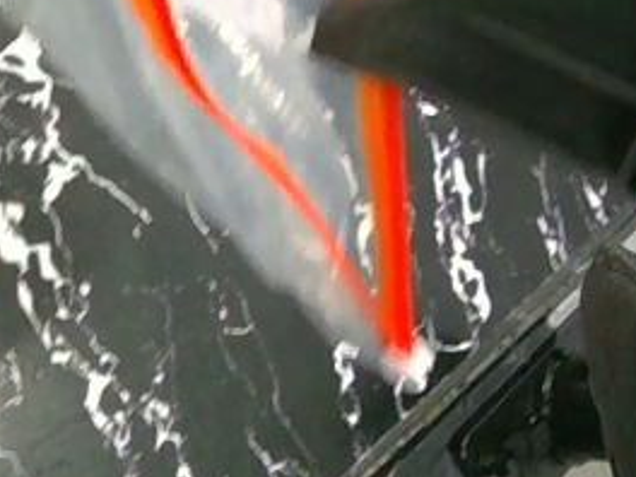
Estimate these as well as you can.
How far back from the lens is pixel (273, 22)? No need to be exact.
51 centimeters.
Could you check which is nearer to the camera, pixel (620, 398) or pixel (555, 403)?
Pixel (620, 398).
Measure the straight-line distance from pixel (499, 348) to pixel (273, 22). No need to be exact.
23 centimeters.
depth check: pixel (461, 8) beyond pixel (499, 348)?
Nope.
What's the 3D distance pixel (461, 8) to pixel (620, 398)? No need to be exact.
12 centimeters.
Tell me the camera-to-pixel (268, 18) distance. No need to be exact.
51 centimeters.
